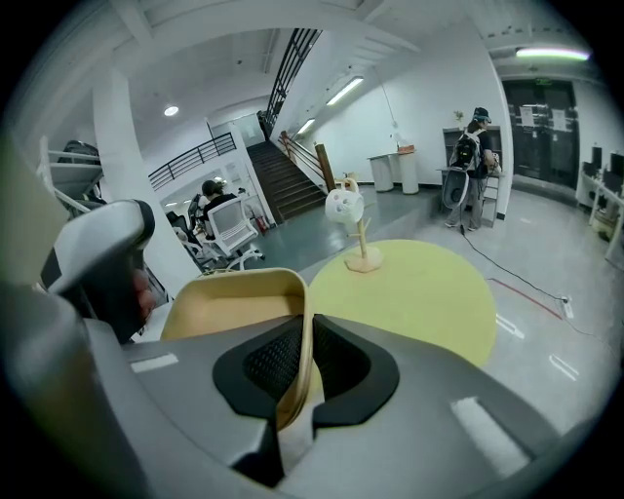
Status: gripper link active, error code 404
how far is the table near (409, 293) from pixel (441, 225) in real life
In meters, please. No need to be exact.
Answer: ~2.0 meters
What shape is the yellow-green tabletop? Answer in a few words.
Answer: Round
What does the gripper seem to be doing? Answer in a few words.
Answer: Holding a tan container by its edge
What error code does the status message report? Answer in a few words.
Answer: Error code 404
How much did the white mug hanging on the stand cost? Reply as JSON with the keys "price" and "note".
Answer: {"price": null, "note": "The photo doesn't show what the mug cost, so I can't tell."}
